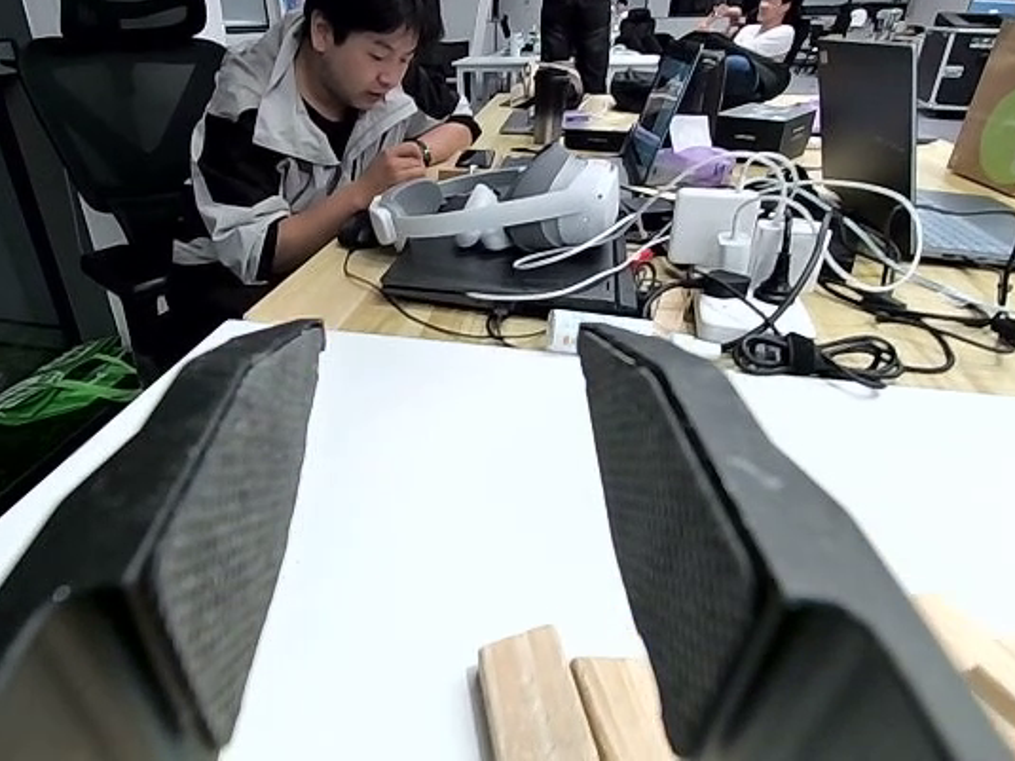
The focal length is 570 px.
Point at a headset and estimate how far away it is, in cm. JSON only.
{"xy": [551, 205], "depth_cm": 60.6}
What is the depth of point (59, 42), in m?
1.054
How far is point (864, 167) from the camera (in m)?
0.798
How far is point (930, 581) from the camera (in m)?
0.293
